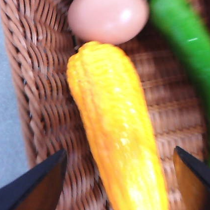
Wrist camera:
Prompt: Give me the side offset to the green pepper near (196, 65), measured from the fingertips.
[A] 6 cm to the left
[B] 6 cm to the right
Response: B

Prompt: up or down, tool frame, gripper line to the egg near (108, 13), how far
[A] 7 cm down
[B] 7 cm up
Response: B

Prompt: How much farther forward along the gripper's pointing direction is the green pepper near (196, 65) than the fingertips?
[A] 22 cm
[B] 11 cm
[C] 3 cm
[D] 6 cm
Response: D

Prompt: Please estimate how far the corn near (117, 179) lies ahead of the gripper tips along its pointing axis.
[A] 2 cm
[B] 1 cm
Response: B

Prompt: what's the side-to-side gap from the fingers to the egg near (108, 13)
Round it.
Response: 1 cm to the left

